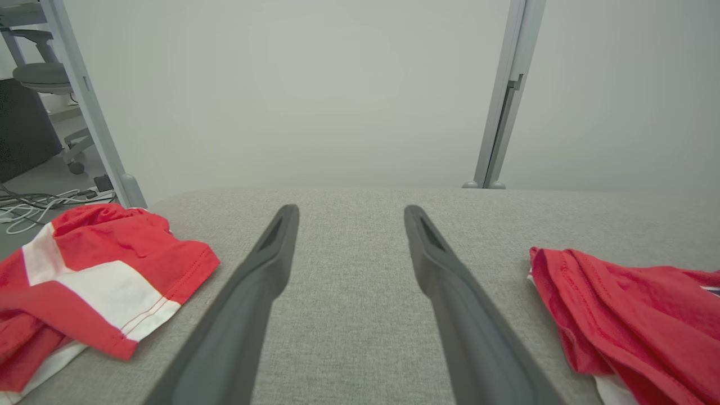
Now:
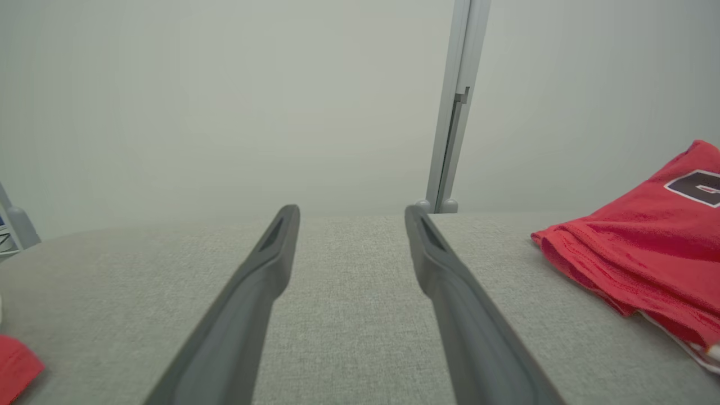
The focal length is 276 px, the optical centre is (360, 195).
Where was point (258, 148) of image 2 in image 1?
[326, 129]
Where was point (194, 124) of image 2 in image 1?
[275, 108]
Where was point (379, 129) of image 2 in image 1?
[433, 114]
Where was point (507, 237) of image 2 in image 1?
[548, 206]
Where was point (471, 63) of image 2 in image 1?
[526, 52]
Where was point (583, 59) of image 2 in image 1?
[641, 46]
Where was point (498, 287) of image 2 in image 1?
[535, 239]
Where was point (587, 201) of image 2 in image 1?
[640, 189]
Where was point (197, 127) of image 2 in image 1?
[277, 111]
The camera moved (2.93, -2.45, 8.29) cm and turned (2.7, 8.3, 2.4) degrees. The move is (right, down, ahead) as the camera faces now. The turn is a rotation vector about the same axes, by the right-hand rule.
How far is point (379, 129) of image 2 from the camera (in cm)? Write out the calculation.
In image 1: (433, 114)
Lens distortion: small
Without the rotation = (433, 114) rotated by (-2.7, -8.3, -2.4) degrees = (388, 128)
Disparity in x = 388 - 379 = 9 px, too small to triangulate
Depth ≈ 58.4 cm
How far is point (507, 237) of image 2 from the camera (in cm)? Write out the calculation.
In image 1: (548, 206)
Lens distortion: small
Without the rotation = (548, 206) rotated by (-2.7, -8.3, -2.4) degrees = (495, 211)
Disparity in y = 211 - 237 = -26 px
Pixels from centre = 211 - 195 = 16 px
Depth = (focal length · move down - pixels from centre · move ahead) / disparity = (276 · (-2.45) - 16 · 8.29) / (-26) = (-676.2 - 132.64) / (-26) = -808.84 / (-26) = 31.1 cm
